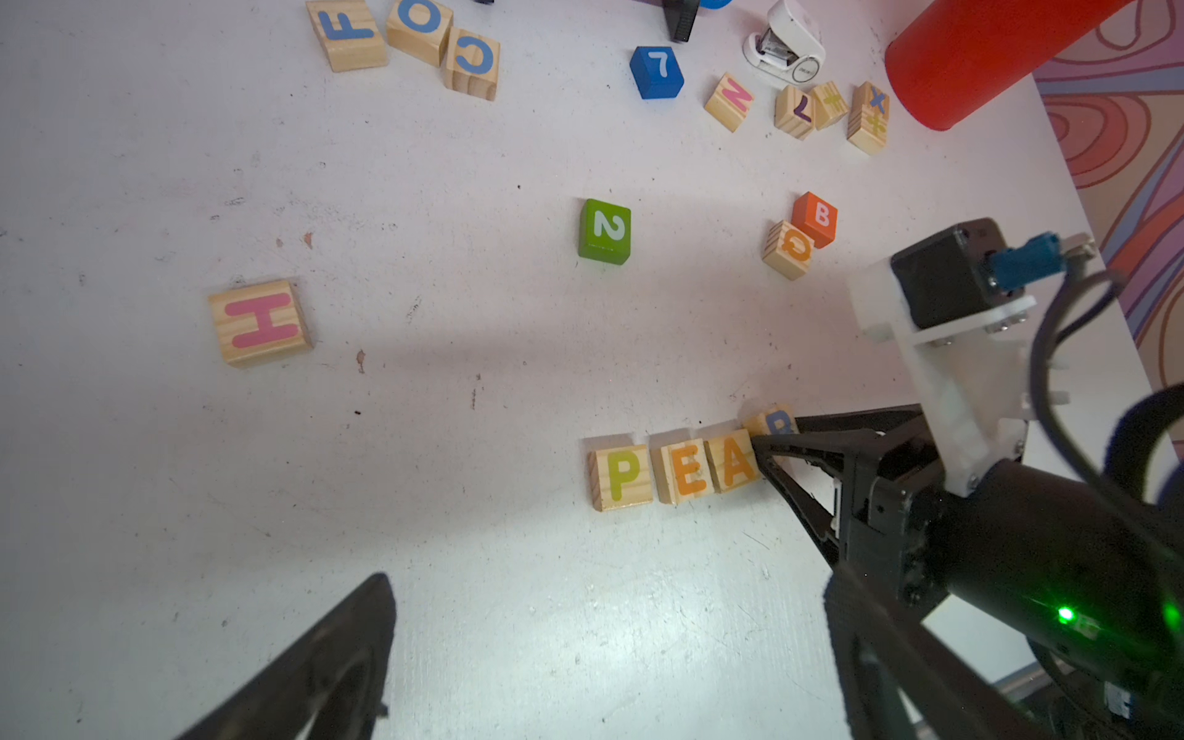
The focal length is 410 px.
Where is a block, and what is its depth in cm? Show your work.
Location: (256, 314)
Edges: (250, 286), (269, 360)
Size in the image = √((269 - 250)² + (360 - 286)²) = 76 px
Actual size ≈ 3.2 cm
Distance = focal length · actual size / size in the image = 410 · 3.2 / 76 = 17.3 cm
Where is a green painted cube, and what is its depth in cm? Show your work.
Location: (606, 232)
Edges: (600, 260), (612, 205)
Size in the image = √((612 - 600)² + (260 - 205)²) = 56 px
Actual size ≈ 3.3 cm
Distance = focal length · actual size / size in the image = 410 · 3.3 / 56 = 24.2 cm
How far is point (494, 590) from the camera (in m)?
0.200
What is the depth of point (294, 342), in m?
0.183
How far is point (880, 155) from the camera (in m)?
0.385
